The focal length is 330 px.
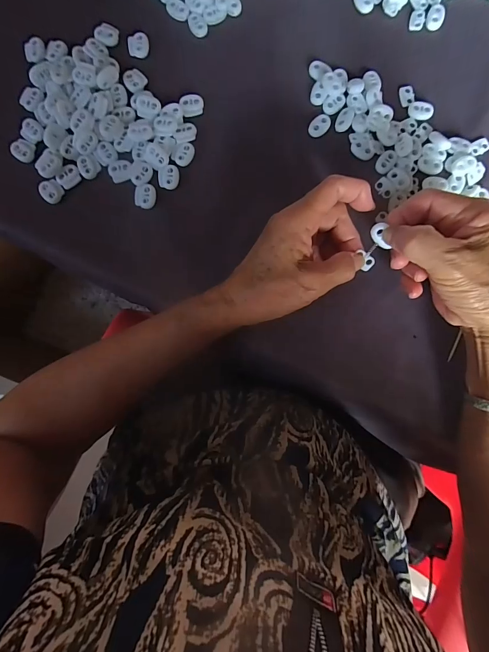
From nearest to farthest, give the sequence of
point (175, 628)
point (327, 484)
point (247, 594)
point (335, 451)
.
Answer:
point (175, 628) → point (247, 594) → point (327, 484) → point (335, 451)

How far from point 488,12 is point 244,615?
521 millimetres

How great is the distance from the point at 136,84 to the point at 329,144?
191mm

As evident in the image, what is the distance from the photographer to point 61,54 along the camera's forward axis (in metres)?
0.316

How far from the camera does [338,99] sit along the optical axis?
1.012 feet

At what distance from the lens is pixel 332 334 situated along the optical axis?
1.054 feet

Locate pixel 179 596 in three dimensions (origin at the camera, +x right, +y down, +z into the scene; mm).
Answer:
(-31, 131, 161)

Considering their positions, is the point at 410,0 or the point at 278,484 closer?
the point at 278,484

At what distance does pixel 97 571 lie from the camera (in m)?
0.180

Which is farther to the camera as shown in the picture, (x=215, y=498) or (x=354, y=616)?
(x=215, y=498)

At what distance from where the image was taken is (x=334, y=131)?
0.309 meters

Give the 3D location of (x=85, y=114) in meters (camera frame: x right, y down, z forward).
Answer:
(-0.145, -0.194, 0.304)

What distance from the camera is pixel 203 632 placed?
0.151 metres

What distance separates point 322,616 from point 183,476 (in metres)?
0.132

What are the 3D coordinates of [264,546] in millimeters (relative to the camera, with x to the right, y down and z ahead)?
(12, 136, 205)

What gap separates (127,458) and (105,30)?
41.1cm

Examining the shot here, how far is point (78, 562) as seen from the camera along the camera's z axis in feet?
0.618

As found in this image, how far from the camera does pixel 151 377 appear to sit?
0.272 m

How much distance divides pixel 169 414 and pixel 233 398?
69mm

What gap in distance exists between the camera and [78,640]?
0.481ft

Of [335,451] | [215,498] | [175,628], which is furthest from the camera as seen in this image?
[335,451]

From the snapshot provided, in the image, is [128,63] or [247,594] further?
[128,63]

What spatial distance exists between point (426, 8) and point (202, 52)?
0.216 meters
